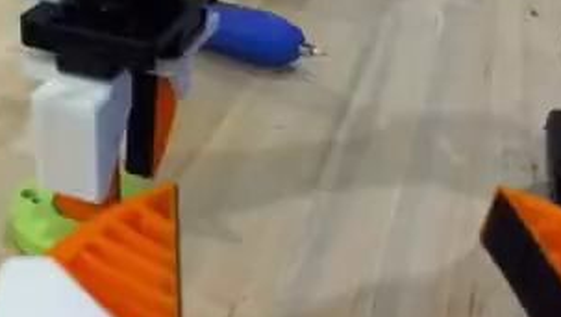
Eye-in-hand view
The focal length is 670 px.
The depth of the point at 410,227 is 18.1 inches.
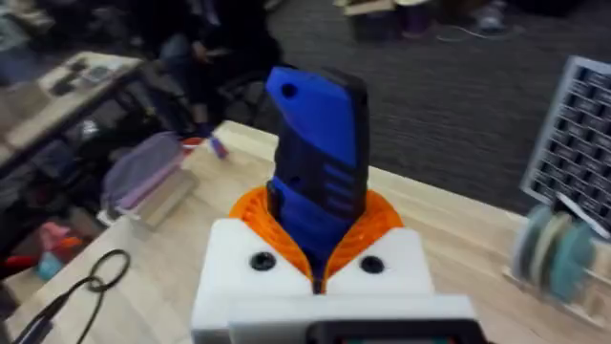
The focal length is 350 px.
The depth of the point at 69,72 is 88.7 inches.
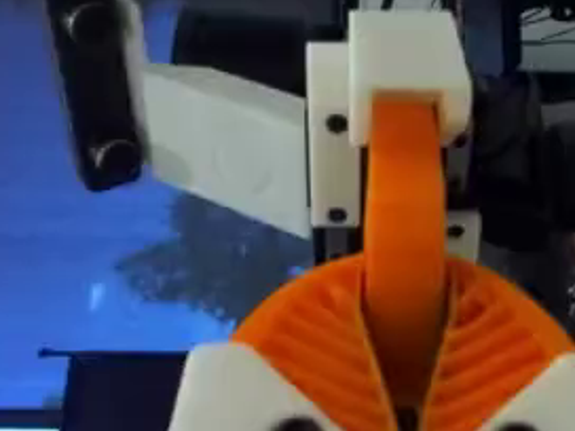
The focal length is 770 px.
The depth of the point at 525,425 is 4.7 inches.
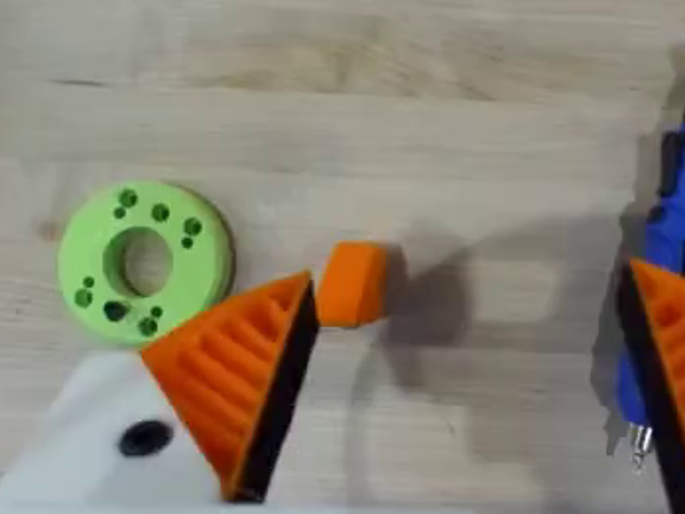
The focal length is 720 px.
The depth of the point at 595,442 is 14.8 inches.
